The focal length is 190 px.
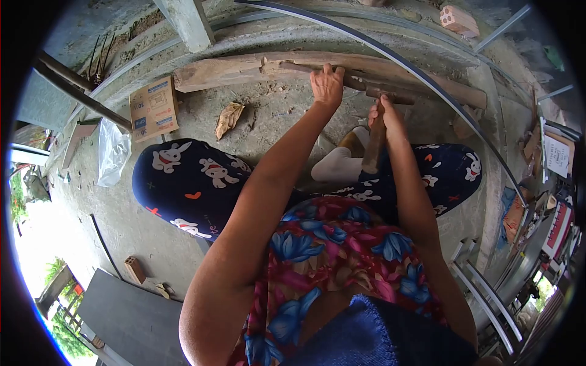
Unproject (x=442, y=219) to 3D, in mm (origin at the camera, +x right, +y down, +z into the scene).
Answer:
(662, 164, 676)

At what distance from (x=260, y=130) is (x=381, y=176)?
37.6 cm

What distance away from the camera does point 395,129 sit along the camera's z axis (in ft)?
1.038

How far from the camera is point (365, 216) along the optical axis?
333mm

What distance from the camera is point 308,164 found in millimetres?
609

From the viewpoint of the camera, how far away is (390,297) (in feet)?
0.530

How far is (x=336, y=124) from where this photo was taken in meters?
0.563

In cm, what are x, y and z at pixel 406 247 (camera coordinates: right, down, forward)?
(14.5, 8.6, 21.4)

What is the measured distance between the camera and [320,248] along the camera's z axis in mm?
218

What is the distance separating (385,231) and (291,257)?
0.455 feet

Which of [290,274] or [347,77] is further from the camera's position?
[347,77]

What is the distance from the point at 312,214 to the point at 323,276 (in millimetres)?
153

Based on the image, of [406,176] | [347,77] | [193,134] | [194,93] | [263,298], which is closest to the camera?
[263,298]

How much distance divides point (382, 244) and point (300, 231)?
0.110m

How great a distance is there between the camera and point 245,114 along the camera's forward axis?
1.763ft

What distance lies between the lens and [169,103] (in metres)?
0.449

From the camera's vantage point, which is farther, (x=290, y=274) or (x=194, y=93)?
(x=194, y=93)

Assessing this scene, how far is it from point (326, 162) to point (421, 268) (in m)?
0.382

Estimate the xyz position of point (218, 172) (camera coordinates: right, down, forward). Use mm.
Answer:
(-124, -18, 271)

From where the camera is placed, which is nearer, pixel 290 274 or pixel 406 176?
pixel 290 274

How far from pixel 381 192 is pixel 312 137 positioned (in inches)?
7.46

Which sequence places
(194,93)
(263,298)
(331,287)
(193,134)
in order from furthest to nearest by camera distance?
(193,134) → (194,93) → (331,287) → (263,298)

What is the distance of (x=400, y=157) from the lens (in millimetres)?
316
